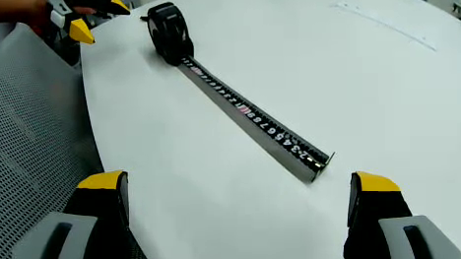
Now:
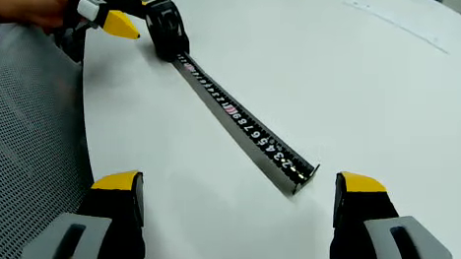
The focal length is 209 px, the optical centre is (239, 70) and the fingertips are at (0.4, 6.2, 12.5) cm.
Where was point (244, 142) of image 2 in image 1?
[261, 138]
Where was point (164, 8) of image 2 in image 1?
[170, 13]
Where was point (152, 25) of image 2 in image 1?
[156, 29]
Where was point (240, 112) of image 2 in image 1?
[254, 111]
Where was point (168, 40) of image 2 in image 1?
[173, 45]
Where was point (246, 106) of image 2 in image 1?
[258, 106]
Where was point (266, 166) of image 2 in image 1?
[284, 159]
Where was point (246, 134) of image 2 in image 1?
[263, 131]
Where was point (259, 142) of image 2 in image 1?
[276, 137]
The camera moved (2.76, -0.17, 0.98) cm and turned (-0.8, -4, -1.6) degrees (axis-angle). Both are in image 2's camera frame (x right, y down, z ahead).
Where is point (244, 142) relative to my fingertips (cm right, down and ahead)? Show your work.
In image 1: (261, 138)
Lens distortion: small
Corrected for the turn = (261, 138) rotated by (0.8, 4, 1.6) degrees = (274, 136)
Parallax in x = 274 - 244 = 30 px
Pixels from centre = 274 - 239 = 35 px
Depth = (focal length * move right - pixels from centre * move ahead) / parallax = (209 * 2.76 - 35 * 0.98) / 30 = (576.84 - 34.3) / 30 = 542.54 / 30 = 18.1 cm
Right of the camera: about 0.4 cm
Down from the camera: about 6.5 cm
From the fingertips = (right, down, depth) - fingertips = (0.4, 6.5, 18.1) - (0.4, 6.2, 12.5) = (0.0, 0.3, 5.6) cm
Between the fingers? no
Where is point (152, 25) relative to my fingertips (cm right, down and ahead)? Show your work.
In image 1: (156, 29)
Lens distortion: too large to triangulate
Depth: about 29.5 cm
Right of the camera: about -13.4 cm
Down from the camera: about -6.9 cm
From the fingertips = (right, down, depth) - fingertips = (-13.4, -6.9, 29.5) - (0.4, 6.2, 12.5) = (-13.8, -13.1, 17.0) cm
Between the fingers? no
